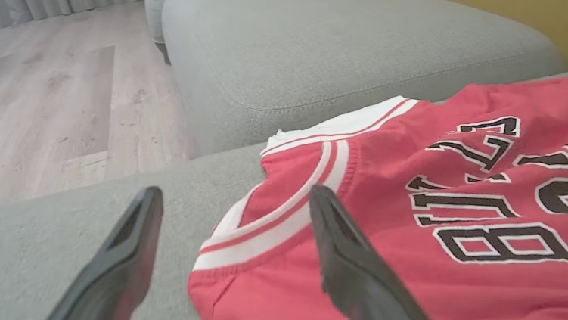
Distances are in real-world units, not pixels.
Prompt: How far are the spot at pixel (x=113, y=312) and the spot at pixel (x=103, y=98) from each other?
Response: 1.51 m

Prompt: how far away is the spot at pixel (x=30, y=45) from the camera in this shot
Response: 2.20 m

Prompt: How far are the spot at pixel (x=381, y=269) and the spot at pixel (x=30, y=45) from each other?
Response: 2.79 m

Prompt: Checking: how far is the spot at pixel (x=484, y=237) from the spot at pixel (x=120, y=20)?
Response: 2.84 m

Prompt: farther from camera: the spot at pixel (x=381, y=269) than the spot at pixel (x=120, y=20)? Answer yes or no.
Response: No

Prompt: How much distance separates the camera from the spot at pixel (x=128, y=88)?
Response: 1.45 m

